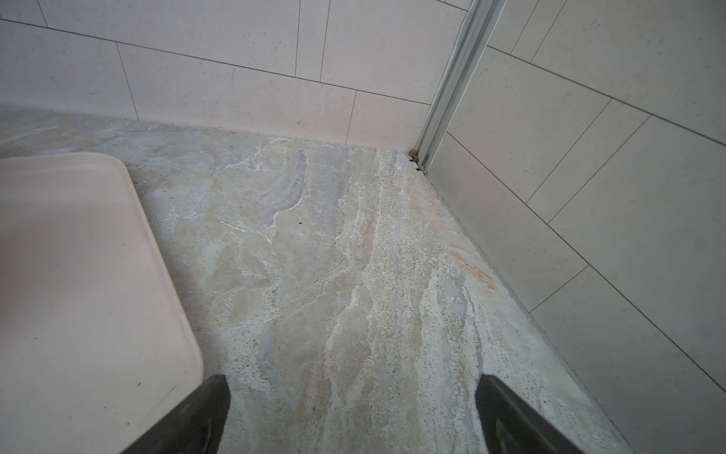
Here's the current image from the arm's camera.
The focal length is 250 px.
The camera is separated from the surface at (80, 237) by 19.7 cm.
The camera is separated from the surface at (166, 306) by 17.6 cm.
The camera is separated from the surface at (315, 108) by 41.2 cm.
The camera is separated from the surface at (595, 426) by 19.7 cm.
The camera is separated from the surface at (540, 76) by 31.0 cm.
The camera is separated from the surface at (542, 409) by 19.6 cm.
